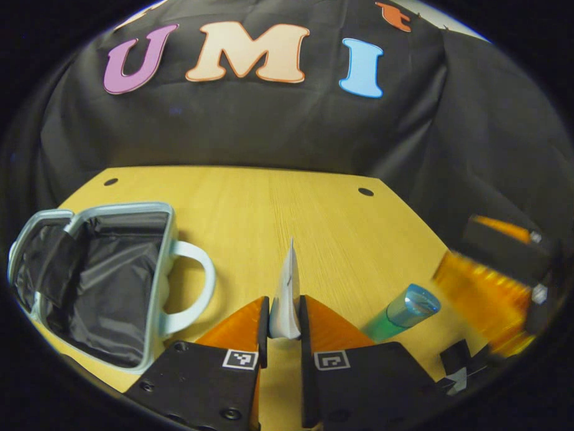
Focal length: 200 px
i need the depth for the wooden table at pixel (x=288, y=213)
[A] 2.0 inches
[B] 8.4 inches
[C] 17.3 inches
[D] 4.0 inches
C
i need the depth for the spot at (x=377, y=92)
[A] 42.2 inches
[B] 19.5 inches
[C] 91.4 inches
B
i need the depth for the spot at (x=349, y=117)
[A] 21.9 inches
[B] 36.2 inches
A
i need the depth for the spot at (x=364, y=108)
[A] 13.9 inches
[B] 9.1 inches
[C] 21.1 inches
C
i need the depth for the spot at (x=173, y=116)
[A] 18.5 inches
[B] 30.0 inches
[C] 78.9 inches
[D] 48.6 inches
A
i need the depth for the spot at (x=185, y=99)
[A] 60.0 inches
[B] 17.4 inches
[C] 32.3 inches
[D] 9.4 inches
B
